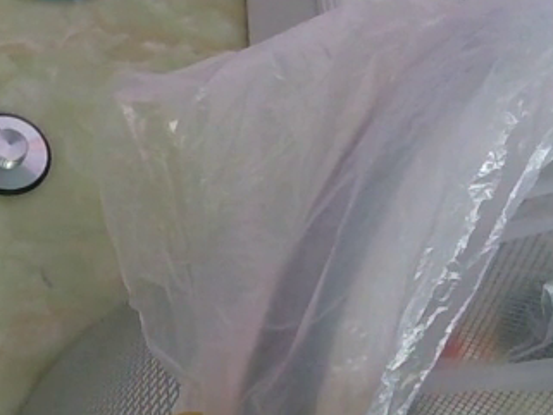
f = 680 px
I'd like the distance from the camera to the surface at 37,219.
0.345 m
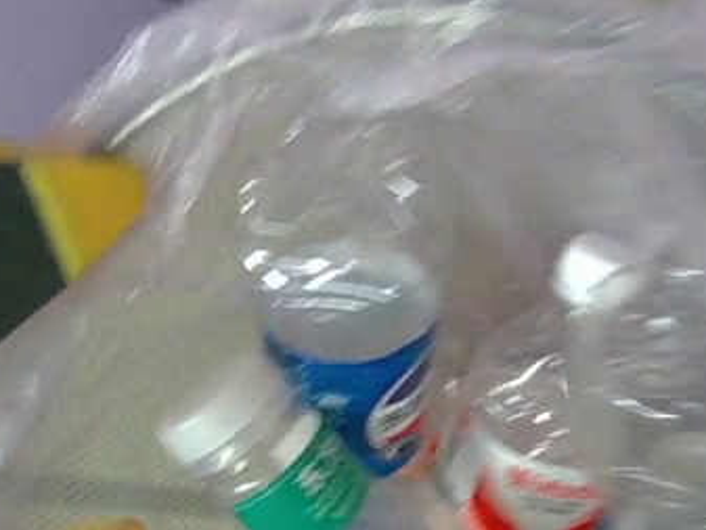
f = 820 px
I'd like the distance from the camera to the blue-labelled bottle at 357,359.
0.260 m
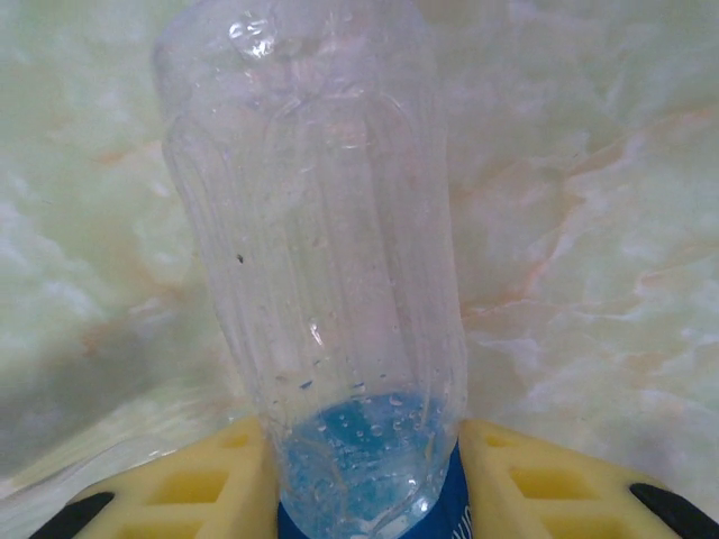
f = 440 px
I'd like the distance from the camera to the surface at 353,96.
0.156 m
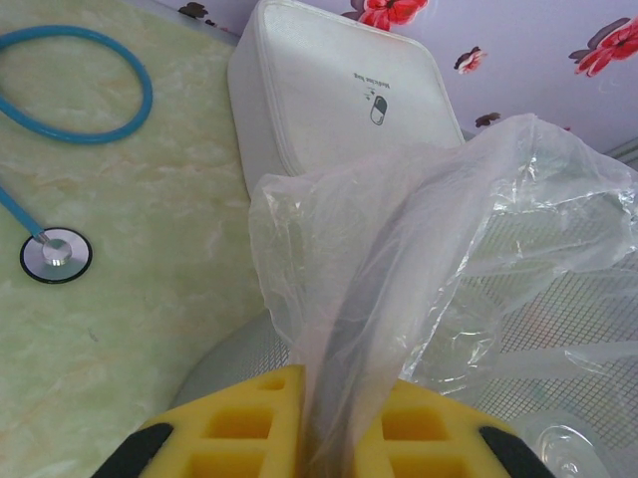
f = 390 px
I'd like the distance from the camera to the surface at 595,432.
0.223 m
